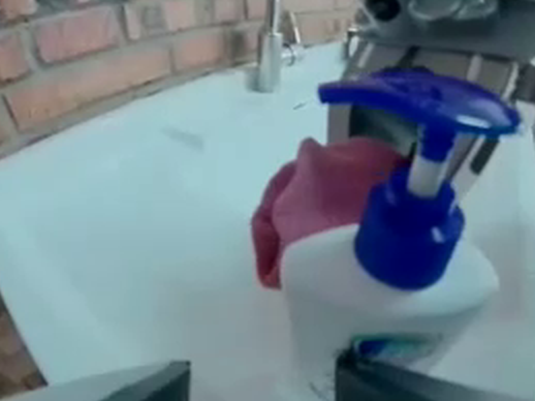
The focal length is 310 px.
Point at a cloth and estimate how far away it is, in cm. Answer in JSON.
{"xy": [315, 193], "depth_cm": 12.5}
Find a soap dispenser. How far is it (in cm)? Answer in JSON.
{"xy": [372, 292], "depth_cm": 8.4}
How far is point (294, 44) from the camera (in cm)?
55.1
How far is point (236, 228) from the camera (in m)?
0.310
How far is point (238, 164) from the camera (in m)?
0.392
